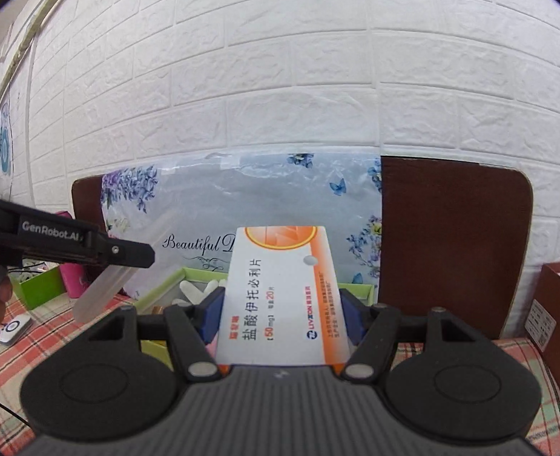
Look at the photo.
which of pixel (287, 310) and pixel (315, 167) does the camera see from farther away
Pixel (315, 167)
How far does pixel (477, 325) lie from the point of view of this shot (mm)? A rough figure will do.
279 mm
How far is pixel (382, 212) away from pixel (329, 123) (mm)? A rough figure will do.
124 mm
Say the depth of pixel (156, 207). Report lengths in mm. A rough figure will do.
390 mm
